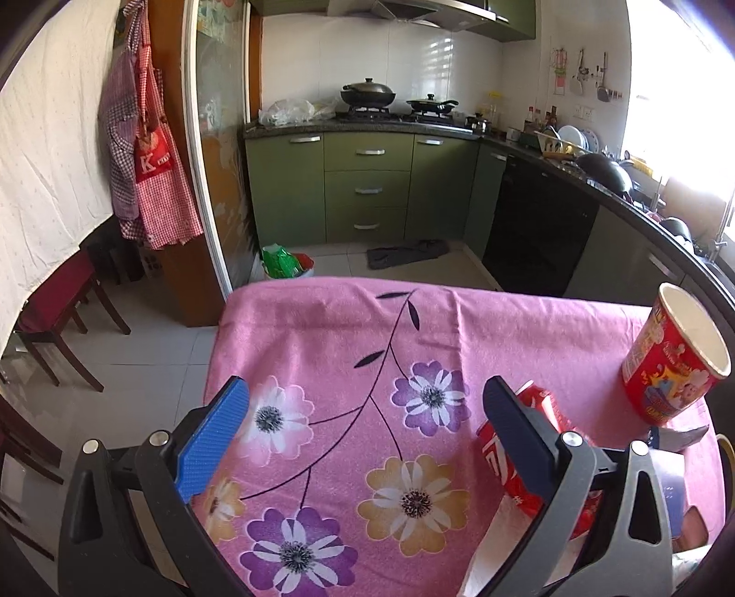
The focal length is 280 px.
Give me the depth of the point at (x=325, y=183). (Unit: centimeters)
138.6
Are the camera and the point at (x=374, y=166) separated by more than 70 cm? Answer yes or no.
yes
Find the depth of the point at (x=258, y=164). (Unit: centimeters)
124.8
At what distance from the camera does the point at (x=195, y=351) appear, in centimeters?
108.2
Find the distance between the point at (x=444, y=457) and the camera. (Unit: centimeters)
17.1
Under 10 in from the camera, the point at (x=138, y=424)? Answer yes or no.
no
